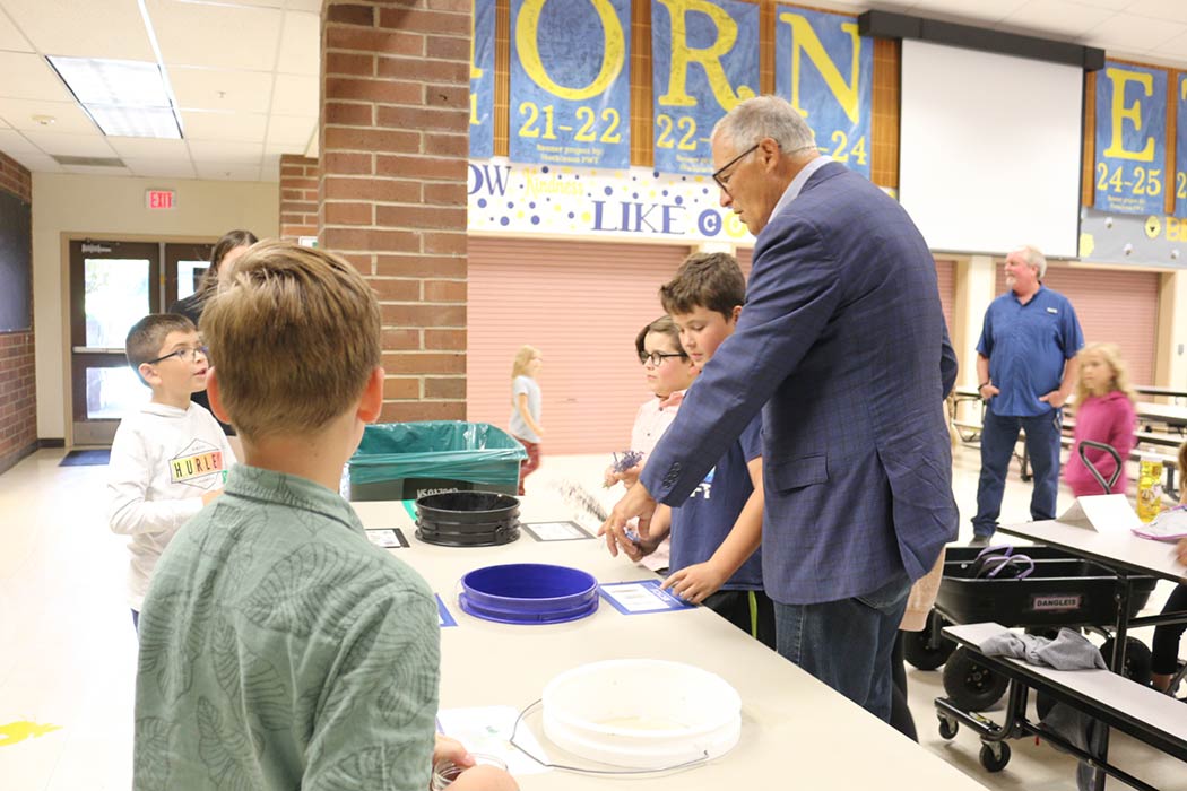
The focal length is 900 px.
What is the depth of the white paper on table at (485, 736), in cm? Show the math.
Edge pixels: (438, 711), (548, 770)
Physical size ≈ 16.6 cm
Size in pixels = √((548 - 438)² + (770 - 711)²) = 125 px
Depth = focal length × physical size / size in pixels = 900 × 16.6 / 125 = 119.5 cm
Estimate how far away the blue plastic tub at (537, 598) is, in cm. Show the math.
Edge pixels: (458, 595), (599, 594)
Physical size ≈ 26.8 cm
Size in pixels = √((599 - 458)² + (595 - 594)²) = 141 px
Depth = focal length × physical size / size in pixels = 900 × 26.8 / 141 = 171.1 cm
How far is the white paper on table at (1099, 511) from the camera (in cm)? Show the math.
Edge pixels: (1056, 519), (1137, 515)
Physical size ≈ 31.6 cm
Size in pixels = √((1137 - 1056)² + (519 - 515)²) = 81 px
Depth = focal length × physical size / size in pixels = 900 × 31.6 / 81 = 351.1 cm
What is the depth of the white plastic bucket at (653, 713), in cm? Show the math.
Edge pixels: (541, 716), (742, 716)
Physical size ≈ 27.8 cm
Size in pixels = 742 - 541 = 201 px
Depth = focal length × physical size / size in pixels = 900 × 27.8 / 201 = 124.5 cm
